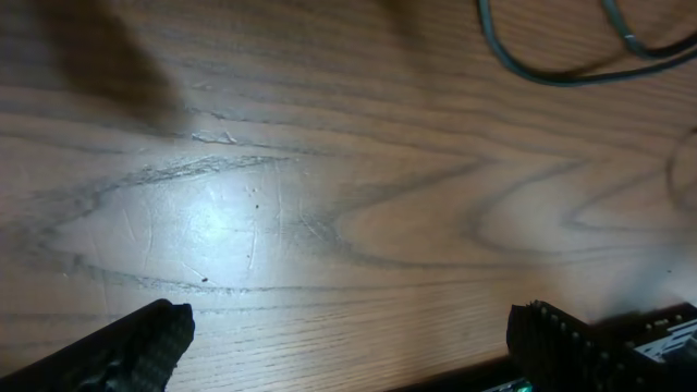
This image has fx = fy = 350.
(1) How far is it from the surface at (314, 223) over to the surface at (58, 375)?
A) 62 millimetres B) 117 millimetres
Solution: B
(2) does the surface at (326, 37) sit further than 190 millimetres away from the lens
A) No B) Yes
Solution: A
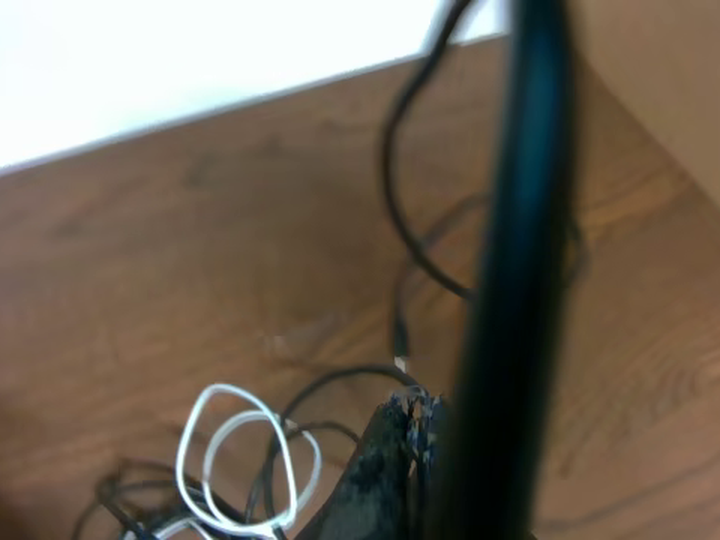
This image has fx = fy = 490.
(3) How far is it from the surface at (201, 32) over to the surface at (464, 198)?
A) 329 millimetres B) 535 millimetres C) 870 millimetres D) 1415 millimetres
Solution: A
(4) does the surface at (464, 198) sit further than 1100 millimetres away from the lens
A) Yes B) No
Solution: B
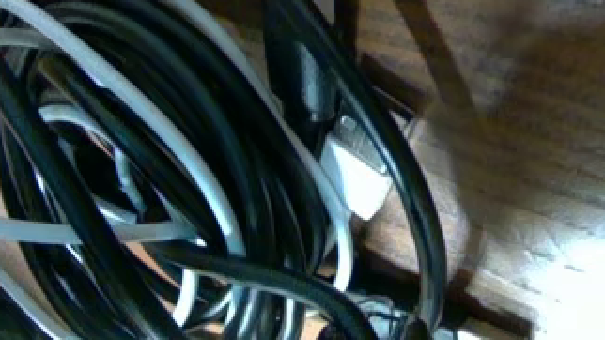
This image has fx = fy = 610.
(5) How far is it from the surface at (457, 46) over to the surface at (568, 21)?
A) 29 millimetres B) 17 millimetres C) 51 millimetres D) 88 millimetres
Solution: B
(6) does the surface at (457, 46) sit further than 70 millimetres away from the lens
A) Yes B) No
Solution: A
